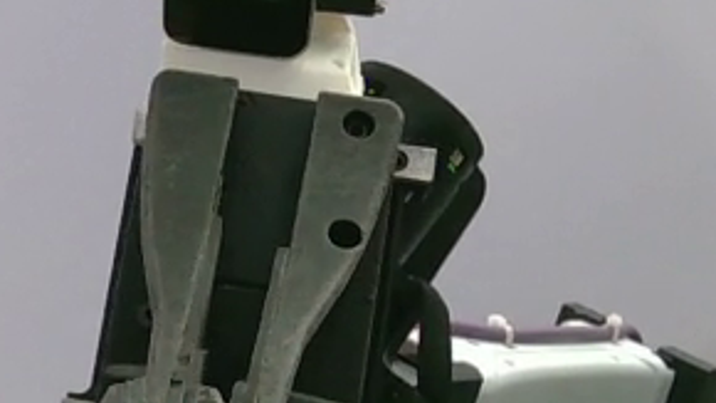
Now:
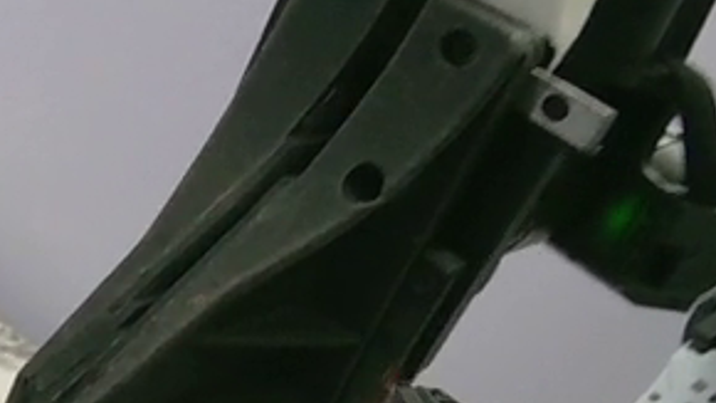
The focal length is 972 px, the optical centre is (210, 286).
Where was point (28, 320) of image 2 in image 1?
out of view
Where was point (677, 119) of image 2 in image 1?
moved
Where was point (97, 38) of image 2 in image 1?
out of view
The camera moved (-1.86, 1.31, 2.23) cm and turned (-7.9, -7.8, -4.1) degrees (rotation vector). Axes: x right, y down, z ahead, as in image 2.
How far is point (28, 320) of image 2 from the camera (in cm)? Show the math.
In image 1: out of view, so can't triangulate
Depth: about 88.5 cm
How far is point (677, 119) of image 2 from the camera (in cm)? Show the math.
In image 1: it moved, so can't triangulate
Depth: about 29.1 cm
